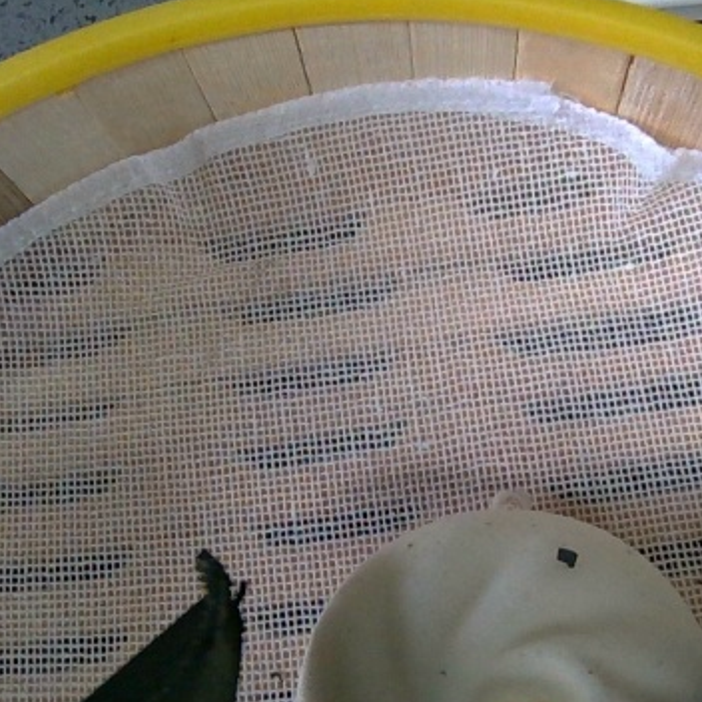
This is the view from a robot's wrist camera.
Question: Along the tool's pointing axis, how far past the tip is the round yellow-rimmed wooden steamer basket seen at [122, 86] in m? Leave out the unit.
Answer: 0.054

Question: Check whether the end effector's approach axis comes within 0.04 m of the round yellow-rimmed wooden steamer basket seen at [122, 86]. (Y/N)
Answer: N

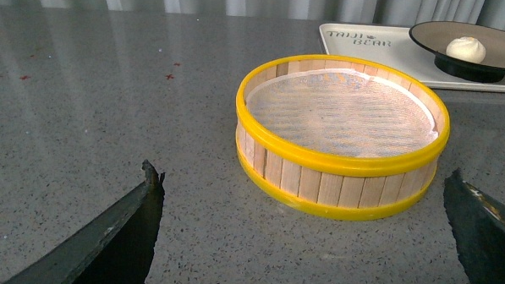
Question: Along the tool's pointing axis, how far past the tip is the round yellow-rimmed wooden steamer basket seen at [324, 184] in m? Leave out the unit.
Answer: 0.139

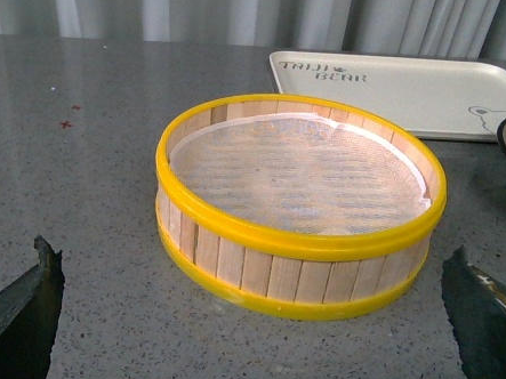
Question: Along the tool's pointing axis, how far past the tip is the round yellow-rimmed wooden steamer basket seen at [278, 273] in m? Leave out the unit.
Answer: 0.136

